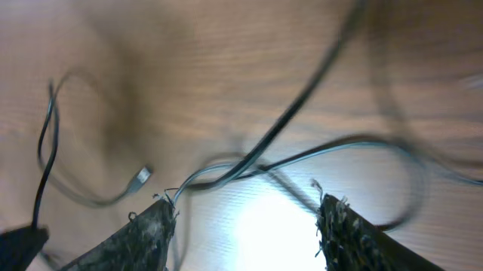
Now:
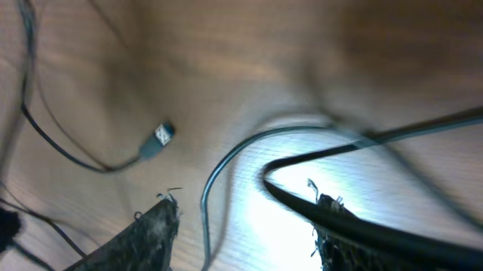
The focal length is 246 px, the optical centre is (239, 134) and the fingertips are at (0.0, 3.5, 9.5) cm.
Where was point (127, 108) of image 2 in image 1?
[120, 157]
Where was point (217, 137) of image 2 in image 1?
[179, 173]
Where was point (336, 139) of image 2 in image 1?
[245, 171]
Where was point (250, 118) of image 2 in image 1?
[198, 160]
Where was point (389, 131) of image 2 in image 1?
[270, 164]
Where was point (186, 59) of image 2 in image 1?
[157, 126]
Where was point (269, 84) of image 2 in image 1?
[208, 140]
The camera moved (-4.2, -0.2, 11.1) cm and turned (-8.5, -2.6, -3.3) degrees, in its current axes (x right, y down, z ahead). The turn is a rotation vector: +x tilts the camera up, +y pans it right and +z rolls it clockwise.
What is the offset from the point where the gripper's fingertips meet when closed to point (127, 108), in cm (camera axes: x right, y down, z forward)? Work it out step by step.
Match in image 1: (120, 157)
Lens distortion: small
Without the rotation = (120, 157) rotated by (8.5, 2.6, 3.3) degrees = (134, 114)
Disparity in x = 134 − 127 = 7 px, too small to triangulate
Depth by eye ≈ 22.5 cm
Right of the camera = (x − centre x) × depth / focal length = (127 − 239) × 22.5 / 246 = -10.2 cm
Down from the camera = (y − centre y) × depth / focal length = (108 − 134) × 22.5 / 246 = -2.4 cm
From the fingertips = (right, down, depth) − fingertips = (-10.2, -2.4, 22.5) − (0.0, 3.5, 9.5) = (-10.2, -5.9, 13.0) cm
Is that point where the fingertips would close? no
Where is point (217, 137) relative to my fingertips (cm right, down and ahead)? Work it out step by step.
Match in image 1: (179, 173)
Lens distortion: small
Without the rotation = (179, 173) rotated by (8.5, 2.6, 3.3) degrees = (190, 133)
Disparity in x = 190 − 217 = -27 px
Pixels from centre = 190 − 239 = -49 px
Depth = (focal length × move right − pixels from centre × move ahead) / disparity = (246 × (-4.2) − (-49) × 11.1) / (-27) = (-1033.2 − (-543.9)) / (-27) = -489.3 / (-27) = 18.1 cm
Right of the camera = (x − centre x) × depth / focal length = (217 − 239) × 18.1 / 246 = -1.6 cm
Down from the camera = (y − centre y) × depth / focal length = (137 − 134) × 18.1 / 246 = 0.2 cm
From the fingertips = (right, down, depth) − fingertips = (-1.6, 0.2, 18.1) − (0.0, 3.5, 9.5) = (-1.6, -3.3, 8.6) cm
Is that point where the fingertips would close? no
